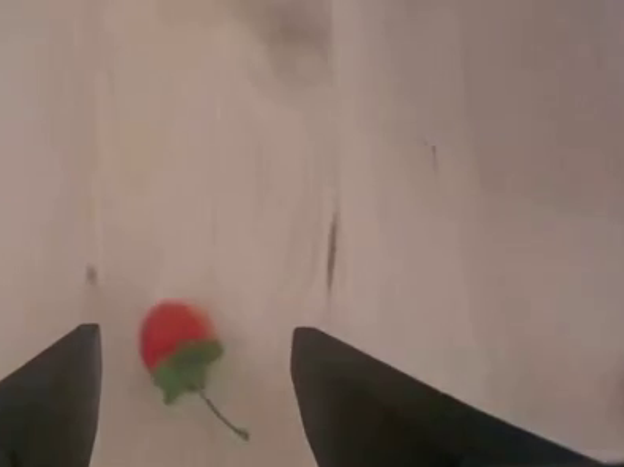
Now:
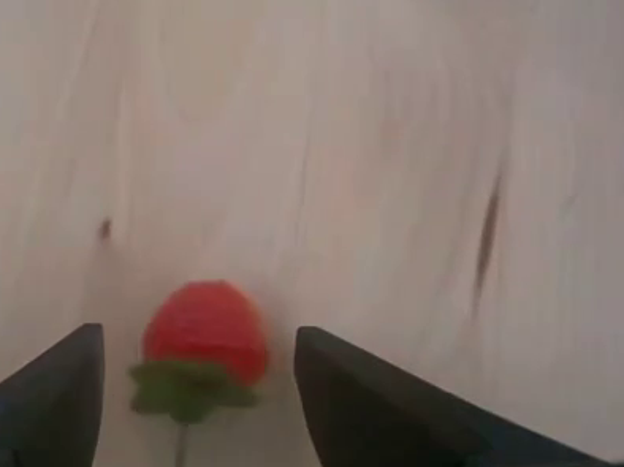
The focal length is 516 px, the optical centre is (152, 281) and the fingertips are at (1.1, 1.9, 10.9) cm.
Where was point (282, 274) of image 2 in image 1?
[209, 291]
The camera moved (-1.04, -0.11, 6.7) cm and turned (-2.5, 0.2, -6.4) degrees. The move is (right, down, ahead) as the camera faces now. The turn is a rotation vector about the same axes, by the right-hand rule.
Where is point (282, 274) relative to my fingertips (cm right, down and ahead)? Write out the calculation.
Same point in image 1: (209, 291)
Lens distortion: small
With the camera's turn undone = (209, 291) rotated by (2.5, -0.2, 6.4) degrees = (207, 275)
Shift in x = 207 - 282 = -75 px
Pixels from centre = 207 - 152 = 55 px
Depth = (focal length × move right - pixels from centre × move ahead) / shift = (516 × (-1.04) - 55 × 6.7) / (-75) = (-536.64 - 368.5) / (-75) = -905.14 / (-75) = 12.1 cm
Right of the camera = (x - centre x) × depth / focal length = (282 - 152) × 12.1 / 516 = 3.0 cm
Down from the camera = (y - centre y) × depth / focal length = (274 - 281) × 12.1 / 516 = -0.2 cm
From the fingertips = (right, down, depth) - fingertips = (3.0, -0.2, 12.1) - (1.1, 1.9, 10.9) = (1.9, -2.1, 1.2) cm
Is that point where the fingertips would close? no
